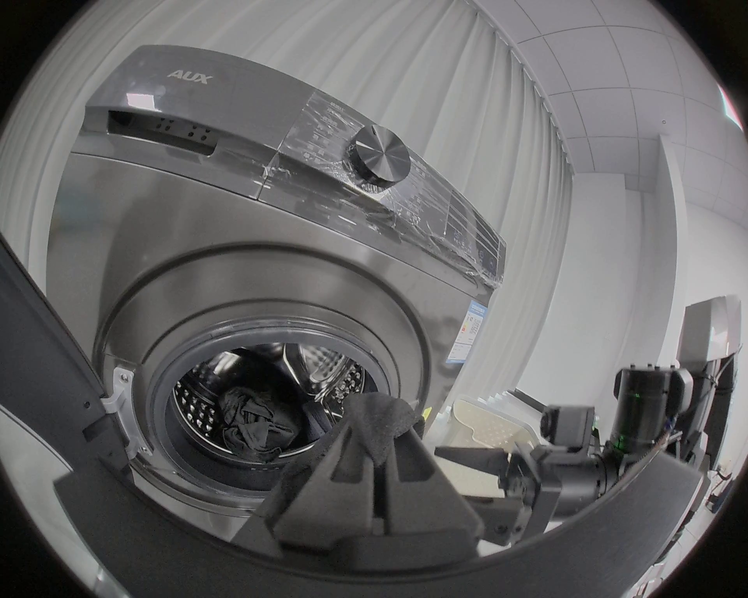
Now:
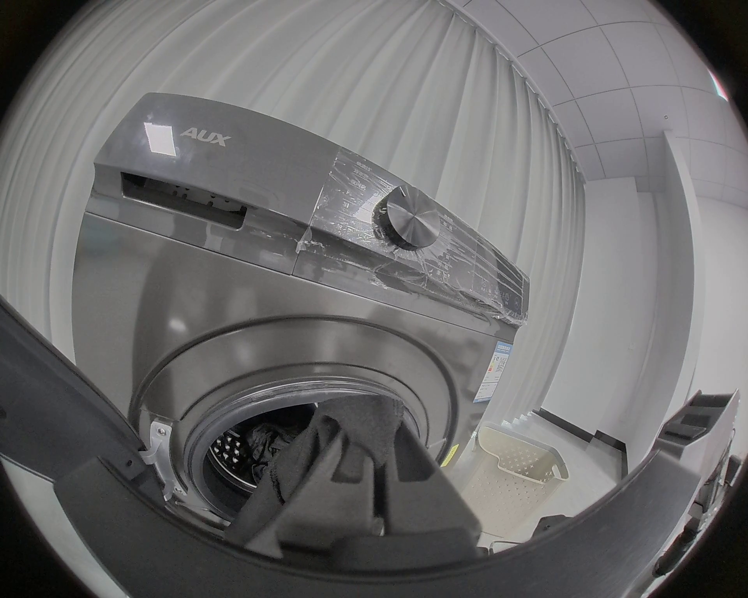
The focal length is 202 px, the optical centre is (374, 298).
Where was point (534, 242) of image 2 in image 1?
[517, 223]
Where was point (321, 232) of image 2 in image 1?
[288, 159]
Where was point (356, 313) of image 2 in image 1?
[323, 246]
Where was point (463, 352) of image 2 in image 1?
[435, 305]
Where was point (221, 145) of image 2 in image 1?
[203, 83]
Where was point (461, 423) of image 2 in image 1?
[433, 384]
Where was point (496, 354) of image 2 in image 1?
[470, 314]
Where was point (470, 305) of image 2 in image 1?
[443, 255]
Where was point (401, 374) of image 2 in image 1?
[370, 320]
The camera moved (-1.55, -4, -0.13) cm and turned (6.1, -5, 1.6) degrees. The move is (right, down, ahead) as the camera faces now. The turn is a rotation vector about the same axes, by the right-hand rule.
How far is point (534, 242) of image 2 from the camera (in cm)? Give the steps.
Match in image 1: (517, 223)
Lens distortion: too large to triangulate
Depth ≈ 100.0 cm
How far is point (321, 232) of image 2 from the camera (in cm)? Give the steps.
Match in image 1: (288, 159)
Lens distortion: too large to triangulate
Depth ≈ 14.7 cm
